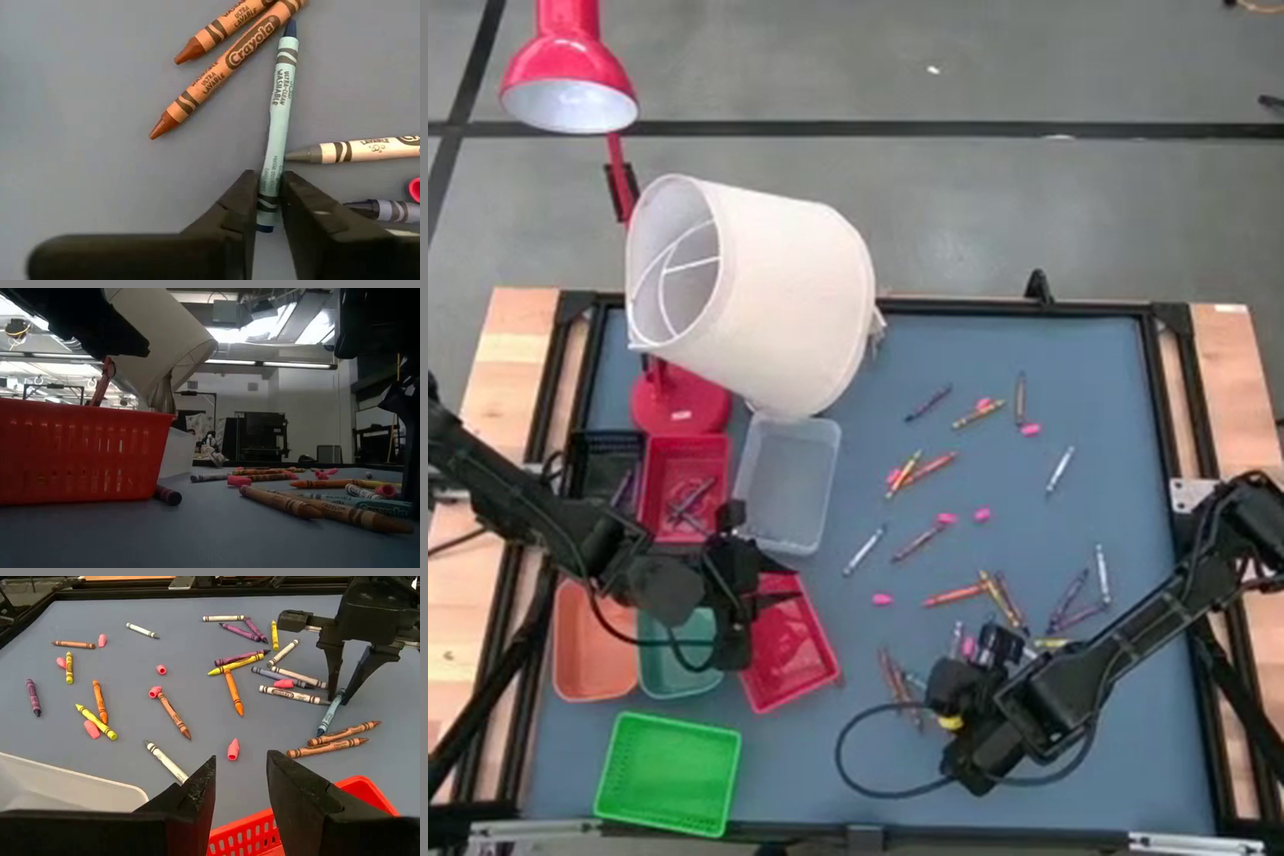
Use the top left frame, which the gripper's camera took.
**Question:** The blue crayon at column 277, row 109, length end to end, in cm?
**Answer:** about 8.4 centimetres

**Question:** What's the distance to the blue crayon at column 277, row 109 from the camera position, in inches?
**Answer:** about 3.9 inches

